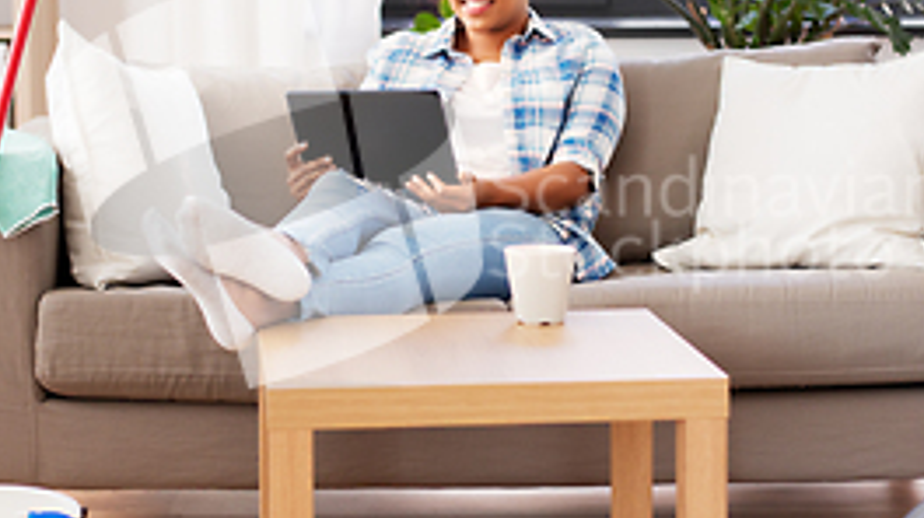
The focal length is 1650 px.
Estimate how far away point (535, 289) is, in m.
2.006
